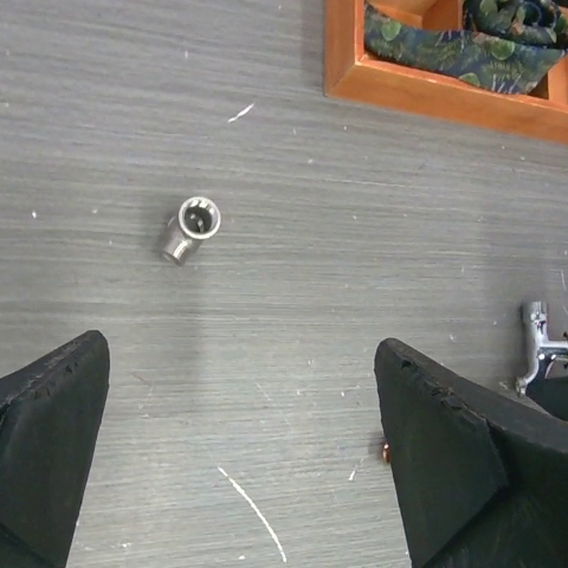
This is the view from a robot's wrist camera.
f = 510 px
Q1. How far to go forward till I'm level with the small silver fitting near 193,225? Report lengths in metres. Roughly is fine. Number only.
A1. 0.15

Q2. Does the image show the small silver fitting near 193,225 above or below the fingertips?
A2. above

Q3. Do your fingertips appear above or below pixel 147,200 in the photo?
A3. below

